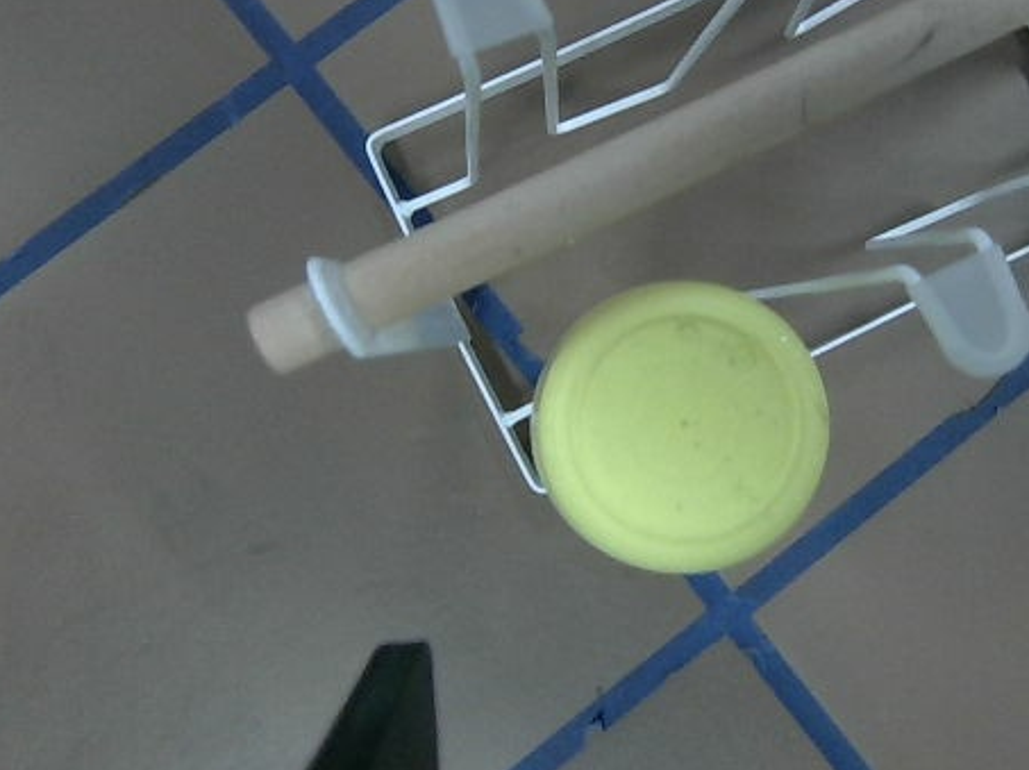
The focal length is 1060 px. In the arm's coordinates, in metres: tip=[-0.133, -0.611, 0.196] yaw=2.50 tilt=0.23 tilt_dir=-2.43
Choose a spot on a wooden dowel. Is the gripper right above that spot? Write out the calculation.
Wooden dowel: at (839, 73)
Going straight down, the gripper lands at: (679, 518)
Offset right in the image ~ 0.020 m
Offset up in the image ~ 0.096 m
Image right, in the arm's axes = (cos(yaw), sin(yaw)) = (cos(2.50), sin(2.50)) = (-0.801, 0.598)
Image up, in the arm's axes = (-sin(yaw), cos(yaw)) = (-0.598, -0.801)
Move = offset right * image right + offset up * image up = 0.020 * (-0.801, 0.598) + 0.096 * (-0.598, -0.801) = (-0.073, -0.065) m
Target = tip + move = (-0.133, -0.611) + (-0.073, -0.065) = (-0.206, -0.676) m
Length of the move = sqrt((-0.073)**2 + (-0.065)**2) = 0.098 m
Lined up (within 0.02 m)? 0.098 >= 0.02, so no
